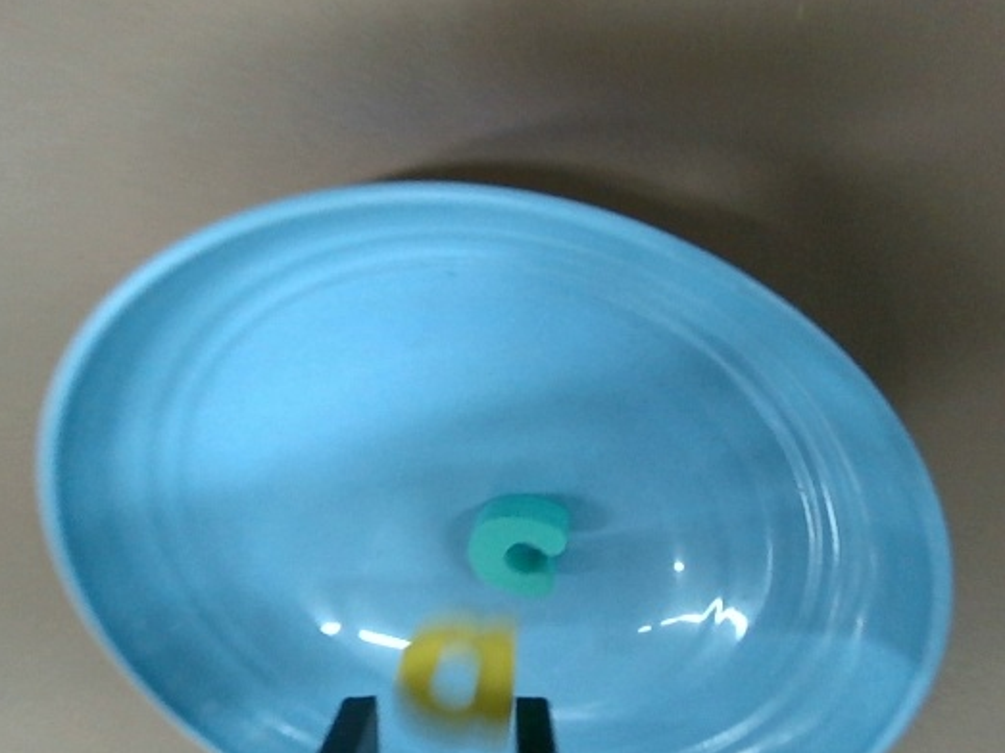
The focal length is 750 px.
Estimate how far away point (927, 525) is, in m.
0.133
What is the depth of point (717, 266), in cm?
12.0
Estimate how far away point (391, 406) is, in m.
0.157
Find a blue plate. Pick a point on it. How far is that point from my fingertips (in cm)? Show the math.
Where the fingertips would meet: pixel (443, 739), depth ≈ 16.4 cm
Blue plate: pixel (289, 412), depth ≈ 16.2 cm
Forward = object depth - fingertip depth = 16.2 - 16.4 = -0.2 cm
Right of the fingertips ≈ -3.3 cm
Down from the fingertips ≈ -7.2 cm
Straight-line distance = √(forward² + right² + down²) = √((-0.2)² + (-3.3)² + (-7.2)²) = 7.9 cm
